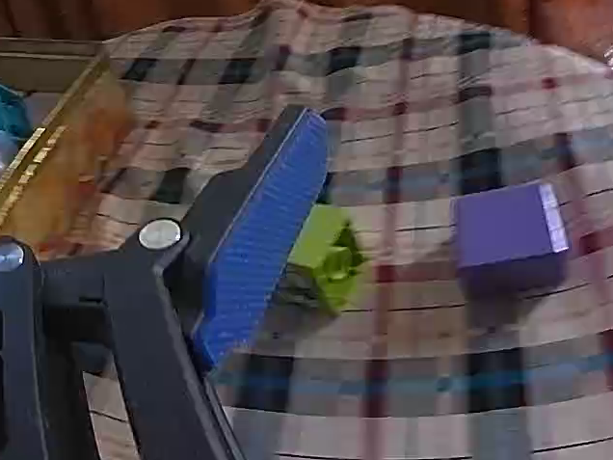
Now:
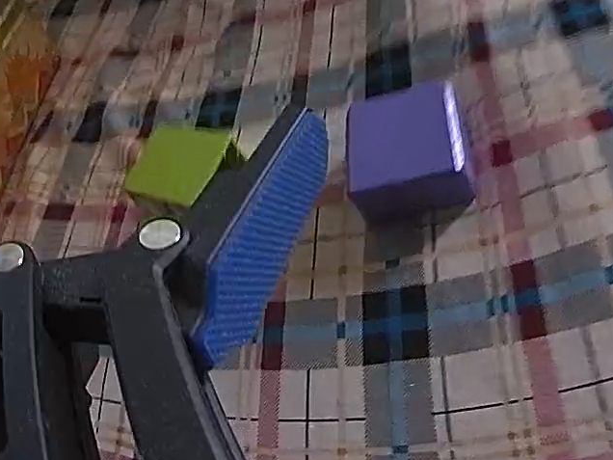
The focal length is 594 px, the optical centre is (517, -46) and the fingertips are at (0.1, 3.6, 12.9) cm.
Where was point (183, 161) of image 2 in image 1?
[307, 239]
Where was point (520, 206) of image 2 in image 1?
[608, 286]
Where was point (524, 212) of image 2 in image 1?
[612, 290]
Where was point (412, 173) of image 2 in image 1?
[512, 255]
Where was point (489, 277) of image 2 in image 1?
[582, 341]
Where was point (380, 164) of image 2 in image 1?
[484, 248]
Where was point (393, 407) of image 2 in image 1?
[496, 447]
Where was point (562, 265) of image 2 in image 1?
out of view
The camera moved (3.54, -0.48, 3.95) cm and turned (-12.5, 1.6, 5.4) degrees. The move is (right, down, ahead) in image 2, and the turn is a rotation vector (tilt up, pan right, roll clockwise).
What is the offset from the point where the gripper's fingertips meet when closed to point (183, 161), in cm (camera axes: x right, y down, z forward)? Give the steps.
Same point in image 1: (307, 239)
Lens distortion: too large to triangulate
Depth by eye ~ 17.0 cm
Right of the camera ~ -11.4 cm
Down from the camera ~ 7.0 cm
Offset = (right, down, depth) - fingertips = (-11.4, 7.0, 17.0) - (0.1, 3.6, 12.9) = (-11.5, 3.4, 4.1) cm
Between the fingers? no
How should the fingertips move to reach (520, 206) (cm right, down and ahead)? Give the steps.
Same point in image 1: (608, 286)
Lens distortion: too large to triangulate
Depth by eye ~ 17.1 cm
Right of the camera ~ 0.1 cm
Down from the camera ~ 7.7 cm
Offset = (right, down, depth) - fingertips = (0.1, 7.7, 17.1) - (0.1, 3.6, 12.9) = (0.0, 4.1, 4.2) cm
Between the fingers? no
